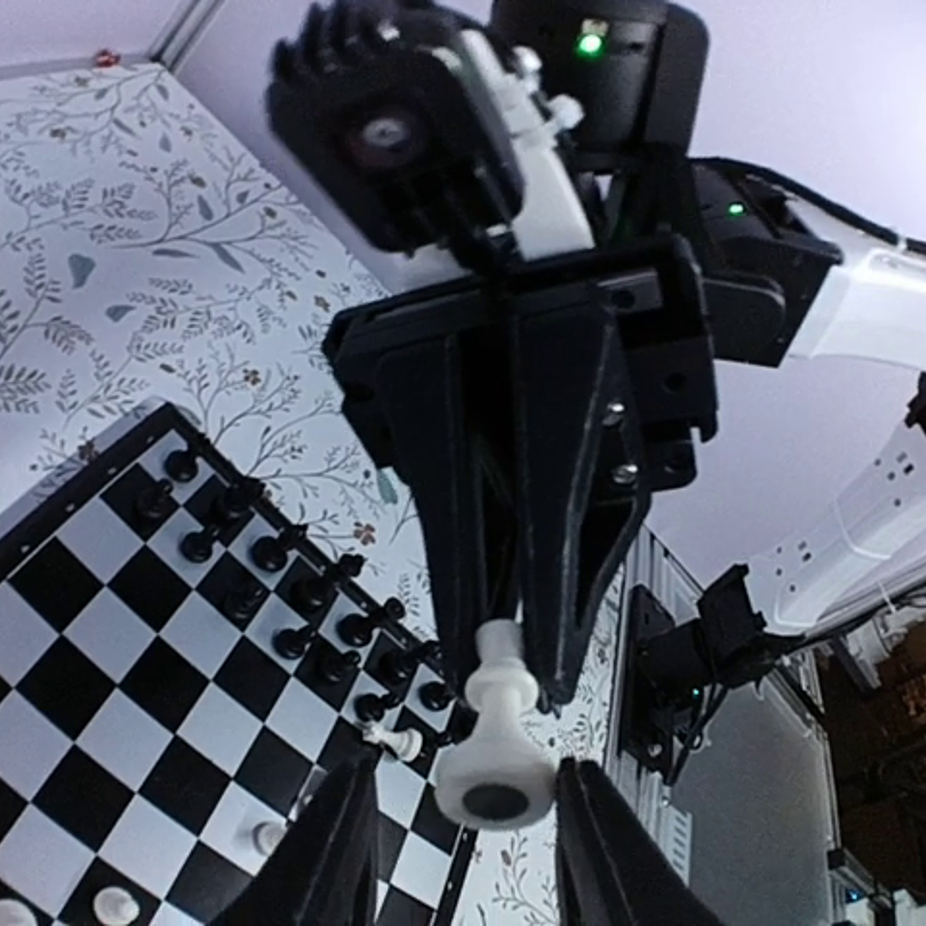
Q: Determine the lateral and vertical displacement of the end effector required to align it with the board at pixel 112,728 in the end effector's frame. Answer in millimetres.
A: left by 141 mm; down by 108 mm
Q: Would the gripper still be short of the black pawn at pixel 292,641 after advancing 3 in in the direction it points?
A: yes
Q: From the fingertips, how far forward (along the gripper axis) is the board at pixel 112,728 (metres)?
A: 0.091 m
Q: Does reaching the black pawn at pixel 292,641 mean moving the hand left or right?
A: left
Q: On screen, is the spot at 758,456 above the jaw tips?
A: yes
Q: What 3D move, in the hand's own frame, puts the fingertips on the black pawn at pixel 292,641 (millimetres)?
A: left by 84 mm; down by 124 mm; forward by 171 mm
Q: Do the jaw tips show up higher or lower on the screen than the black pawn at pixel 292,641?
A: lower
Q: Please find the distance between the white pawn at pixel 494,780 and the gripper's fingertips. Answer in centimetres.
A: 0.6 cm
